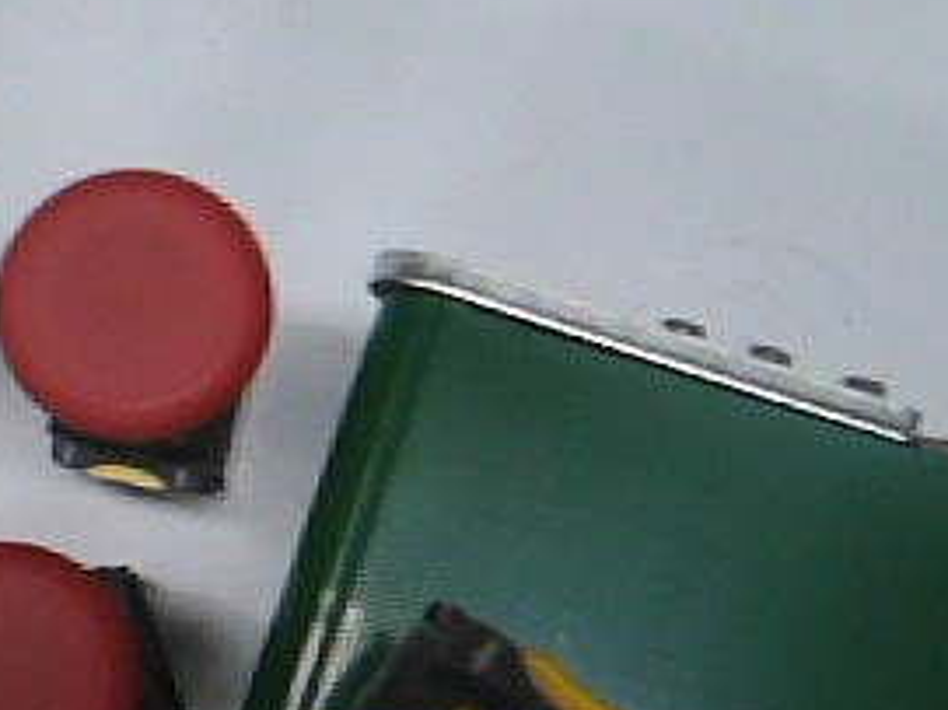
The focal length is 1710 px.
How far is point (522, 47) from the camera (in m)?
0.322
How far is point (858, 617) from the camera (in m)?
0.245
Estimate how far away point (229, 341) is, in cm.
23.7
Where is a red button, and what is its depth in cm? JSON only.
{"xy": [131, 288], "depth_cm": 23.7}
